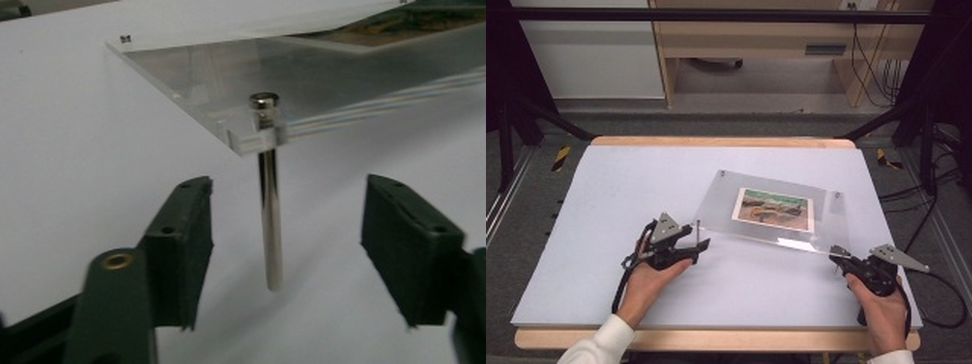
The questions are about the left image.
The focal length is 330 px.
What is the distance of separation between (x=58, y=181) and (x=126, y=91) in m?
0.09

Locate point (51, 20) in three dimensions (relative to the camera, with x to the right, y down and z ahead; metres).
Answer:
(-0.181, -0.153, 0.316)

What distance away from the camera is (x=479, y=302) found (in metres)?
0.06

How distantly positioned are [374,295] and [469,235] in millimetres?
62

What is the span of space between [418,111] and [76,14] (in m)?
0.32

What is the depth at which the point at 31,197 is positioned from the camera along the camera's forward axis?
0.546ft

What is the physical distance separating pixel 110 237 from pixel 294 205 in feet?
0.29

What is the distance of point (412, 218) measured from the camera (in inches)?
2.88

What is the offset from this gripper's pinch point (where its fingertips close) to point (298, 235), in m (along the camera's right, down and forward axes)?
(0.013, 0.018, 0.040)

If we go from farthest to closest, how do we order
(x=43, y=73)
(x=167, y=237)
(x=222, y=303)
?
(x=43, y=73)
(x=222, y=303)
(x=167, y=237)

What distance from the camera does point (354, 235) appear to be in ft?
0.50

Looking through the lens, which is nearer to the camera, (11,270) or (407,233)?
(407,233)

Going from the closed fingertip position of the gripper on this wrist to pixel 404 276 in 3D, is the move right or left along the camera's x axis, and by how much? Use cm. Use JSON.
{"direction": "right", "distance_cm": 2.4}

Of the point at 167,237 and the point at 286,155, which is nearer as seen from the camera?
the point at 167,237

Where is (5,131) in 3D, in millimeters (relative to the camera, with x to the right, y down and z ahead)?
(-143, -31, 201)

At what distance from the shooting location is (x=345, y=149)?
7.72 inches

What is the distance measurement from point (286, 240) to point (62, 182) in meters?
0.12

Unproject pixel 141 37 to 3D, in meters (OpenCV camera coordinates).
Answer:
(-0.089, -0.129, 0.294)

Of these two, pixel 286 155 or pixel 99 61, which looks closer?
pixel 286 155

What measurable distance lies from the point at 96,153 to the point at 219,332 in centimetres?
12.3

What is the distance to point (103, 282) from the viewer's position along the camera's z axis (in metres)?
0.06

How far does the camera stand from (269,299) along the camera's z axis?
0.432ft

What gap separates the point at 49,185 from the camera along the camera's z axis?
0.17 meters

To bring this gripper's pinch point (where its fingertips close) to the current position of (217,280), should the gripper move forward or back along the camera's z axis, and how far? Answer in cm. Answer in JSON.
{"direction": "forward", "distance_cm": 2.4}

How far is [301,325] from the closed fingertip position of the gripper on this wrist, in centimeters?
4.9

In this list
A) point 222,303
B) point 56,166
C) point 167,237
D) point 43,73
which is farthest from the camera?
point 43,73

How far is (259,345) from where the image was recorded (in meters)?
0.12
